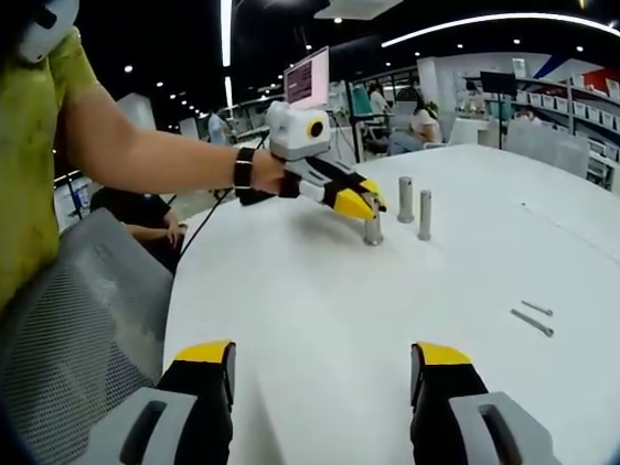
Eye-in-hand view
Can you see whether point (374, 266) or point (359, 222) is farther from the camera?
point (359, 222)
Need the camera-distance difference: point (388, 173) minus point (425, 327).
15.3in
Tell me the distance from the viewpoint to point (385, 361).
5.7in
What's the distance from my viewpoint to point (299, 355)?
6.5in
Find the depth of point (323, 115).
11.0in
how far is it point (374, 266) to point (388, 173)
14.9in
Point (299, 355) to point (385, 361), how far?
2.6in
